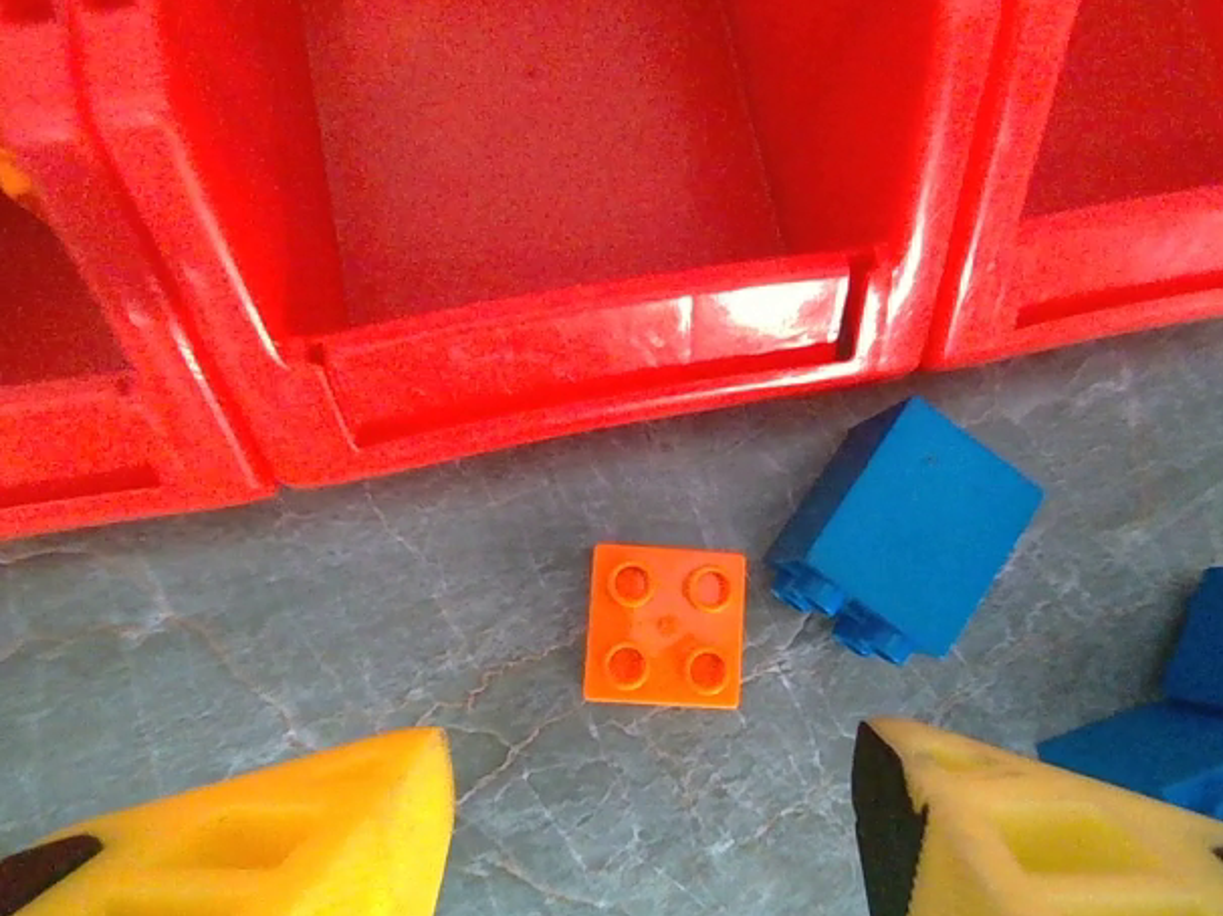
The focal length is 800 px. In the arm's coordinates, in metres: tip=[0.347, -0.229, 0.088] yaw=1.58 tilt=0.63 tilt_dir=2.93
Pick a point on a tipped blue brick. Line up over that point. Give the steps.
Tipped blue brick: at (907, 525)
Where the gripper would land: (601, 698)
Offset right in the picture: about 0.055 m
Offset up in the picture: about 0.031 m
Picture right, in the arm's axes = (cos(yaw), sin(yaw)) = (cos(1.58), sin(1.58)) = (-0.009, 1.000)
Picture up, in the arm's axes = (-sin(yaw), cos(yaw)) = (-1.000, -0.009)
Move = offset right * picture right + offset up * picture up = 0.055 * (-0.009, 1.000) + 0.031 * (-1.000, -0.009) = (-0.031, 0.055) m
Goal = tip + move = (0.347, -0.229) + (-0.031, 0.055) = (0.316, -0.174) m
Length of the move = sqrt((-0.031)^2 + 0.055^2) = 0.063 m
Lined up before the move (within 0.02 m)? 0.063 >= 0.02, so no
